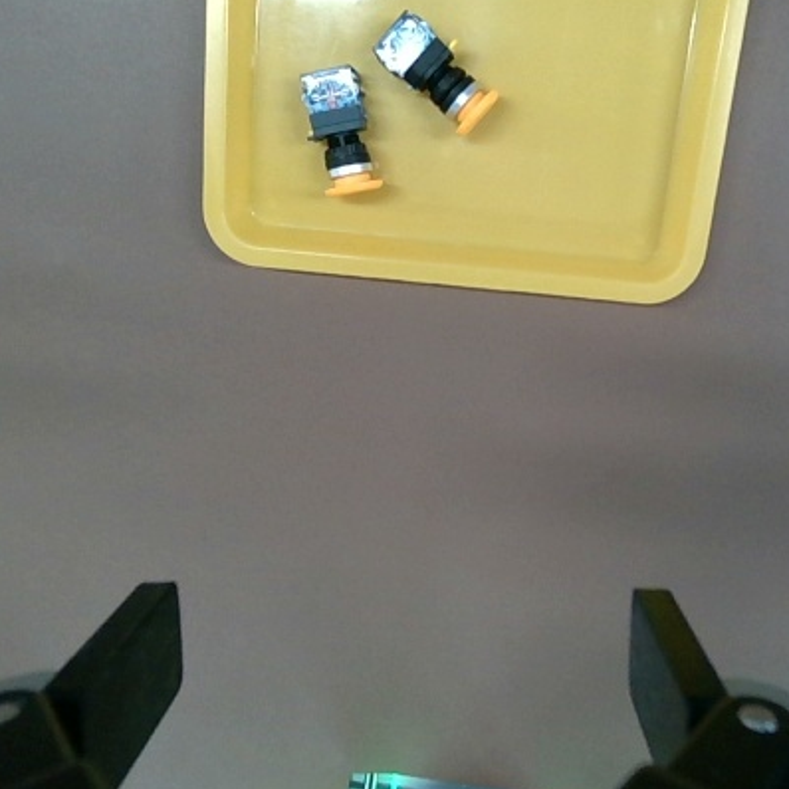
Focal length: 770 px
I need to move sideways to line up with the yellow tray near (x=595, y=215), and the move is 0.106 metres to the right.
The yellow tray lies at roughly 0.530 metres from the camera.
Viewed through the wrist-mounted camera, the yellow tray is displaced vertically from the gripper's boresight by 0.093 metres up.
